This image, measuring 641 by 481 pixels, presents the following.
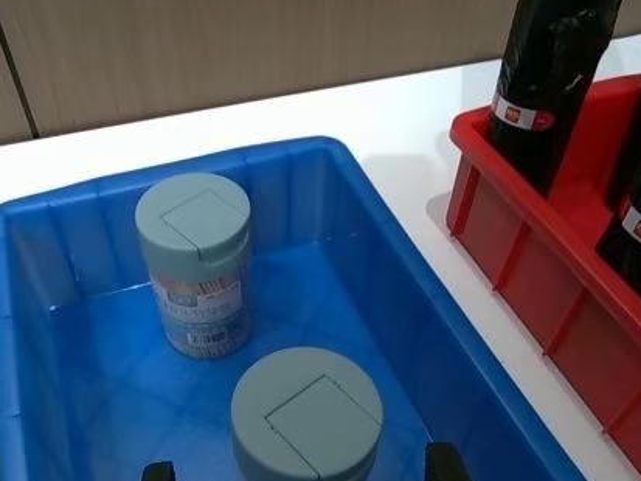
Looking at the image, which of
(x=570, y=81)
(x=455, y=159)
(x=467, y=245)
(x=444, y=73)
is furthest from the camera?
(x=444, y=73)

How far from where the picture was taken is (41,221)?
0.881 ft

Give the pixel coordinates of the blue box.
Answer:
(41, 376)

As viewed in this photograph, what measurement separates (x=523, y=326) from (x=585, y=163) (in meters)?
0.128

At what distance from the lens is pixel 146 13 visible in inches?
15.74

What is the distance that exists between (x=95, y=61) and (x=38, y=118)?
0.059 metres

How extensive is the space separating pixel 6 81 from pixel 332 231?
24.2cm

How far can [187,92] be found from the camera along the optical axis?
0.449 m

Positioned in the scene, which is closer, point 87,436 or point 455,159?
point 87,436

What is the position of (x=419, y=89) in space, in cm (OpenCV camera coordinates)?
(7.8, -12.0, 50.2)

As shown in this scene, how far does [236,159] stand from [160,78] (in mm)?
170

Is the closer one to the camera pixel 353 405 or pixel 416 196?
pixel 353 405

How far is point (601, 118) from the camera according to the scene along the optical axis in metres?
0.371

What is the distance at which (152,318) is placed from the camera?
1.002ft

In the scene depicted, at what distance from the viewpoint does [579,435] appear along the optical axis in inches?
11.18

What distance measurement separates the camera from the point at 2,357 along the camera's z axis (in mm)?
206

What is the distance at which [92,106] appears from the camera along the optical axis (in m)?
0.427

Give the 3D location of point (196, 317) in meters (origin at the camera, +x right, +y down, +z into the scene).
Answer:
(-0.055, 0.034, 0.265)
